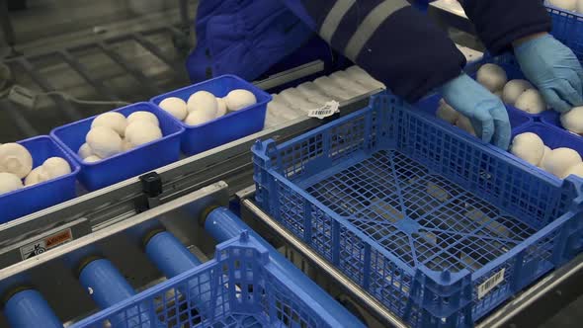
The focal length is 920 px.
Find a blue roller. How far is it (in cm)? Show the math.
Position in the image: (179, 265)
Endpoints: (154, 235), (213, 309)
Span in pixels = √((213 − 154)² + (309 − 235)²) = 95 px
Actual span ≈ 14.0 cm
Depth = focal length × actual span ÷ span in pixels = 920 × 14.0 ÷ 95 = 135.6 cm
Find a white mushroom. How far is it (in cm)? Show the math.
Position in the image: (104, 141)
Endpoints: (87, 133), (122, 149)
Span in pixels = √((122 − 87)² + (149 − 133)²) = 38 px
Actual span ≈ 6.1 cm
Depth = focal length × actual span ÷ span in pixels = 920 × 6.1 ÷ 38 = 147.7 cm
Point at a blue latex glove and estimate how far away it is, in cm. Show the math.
Position in the image: (479, 109)
Endpoints: (452, 80), (509, 144)
Span in pixels = √((509 − 452)² + (144 − 80)²) = 86 px
Actual span ≈ 14.2 cm
Depth = focal length × actual span ÷ span in pixels = 920 × 14.2 ÷ 86 = 151.9 cm
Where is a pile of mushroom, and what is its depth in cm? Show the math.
Position in the image: (119, 134)
Endpoints: (77, 151), (157, 121)
Span in pixels = √((157 − 77)² + (151 − 121)²) = 85 px
Actual span ≈ 14.0 cm
Depth = focal length × actual span ÷ span in pixels = 920 × 14.0 ÷ 85 = 151.5 cm
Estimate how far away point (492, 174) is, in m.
1.48
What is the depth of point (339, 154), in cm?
159.2
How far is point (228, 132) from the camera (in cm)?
157.2
